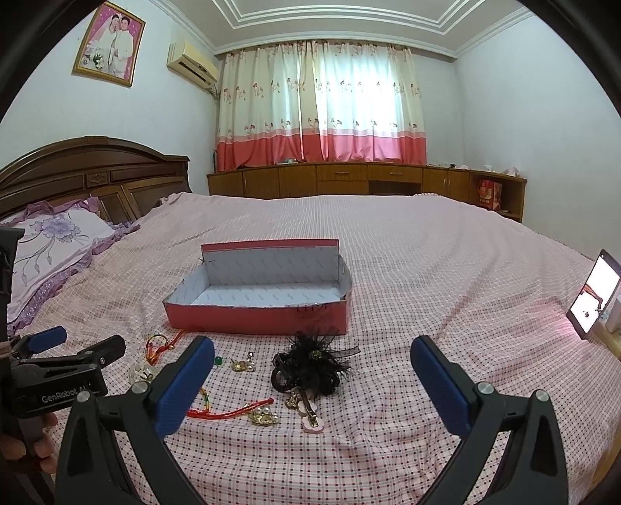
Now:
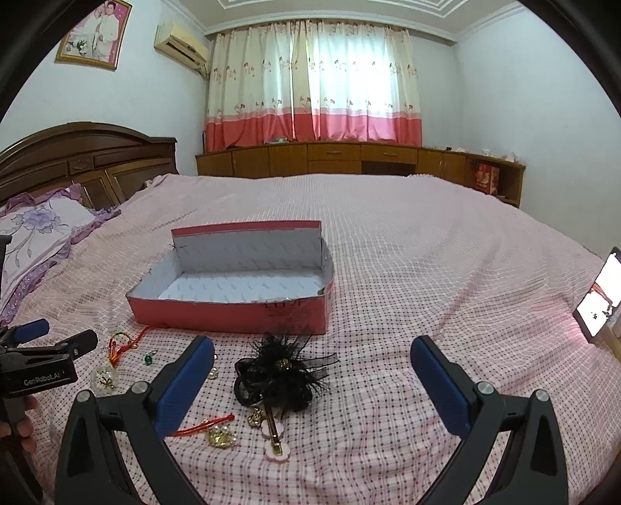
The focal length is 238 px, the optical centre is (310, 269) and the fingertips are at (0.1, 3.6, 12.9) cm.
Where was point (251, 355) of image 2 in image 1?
[284, 351]
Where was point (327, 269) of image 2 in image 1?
[344, 282]
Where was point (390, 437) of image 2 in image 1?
[404, 410]
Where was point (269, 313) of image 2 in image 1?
[299, 316]
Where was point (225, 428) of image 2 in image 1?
[267, 409]
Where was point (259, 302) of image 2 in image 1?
[292, 306]
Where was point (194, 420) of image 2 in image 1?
[237, 405]
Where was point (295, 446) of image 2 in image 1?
[327, 420]
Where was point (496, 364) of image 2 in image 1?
[491, 354]
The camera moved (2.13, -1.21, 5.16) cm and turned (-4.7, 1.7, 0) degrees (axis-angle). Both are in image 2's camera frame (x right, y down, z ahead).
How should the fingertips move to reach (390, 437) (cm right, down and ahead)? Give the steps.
Match in image 1: (404, 410)
Lens distortion: too large to triangulate
Estimated depth ≈ 13.7 cm
Right of the camera ≈ 5.9 cm
Down from the camera ≈ 12.5 cm
From the fingertips = (right, down, depth) - fingertips = (5.9, 12.5, 13.7) - (0.1, 3.6, 12.9) = (5.8, 8.9, 0.8) cm
Would the fingertips close on that exact spot? no
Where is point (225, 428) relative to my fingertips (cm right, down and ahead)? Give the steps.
Match in image 1: (267, 409)
Lens distortion: too large to triangulate
Estimated depth ≈ 15.2 cm
Right of the camera ≈ -6.9 cm
Down from the camera ≈ 12.8 cm
From the fingertips = (right, down, depth) - fingertips = (-6.9, 12.8, 15.2) - (0.1, 3.6, 12.9) = (-7.0, 9.2, 2.3) cm
Would the fingertips close on that exact spot? no
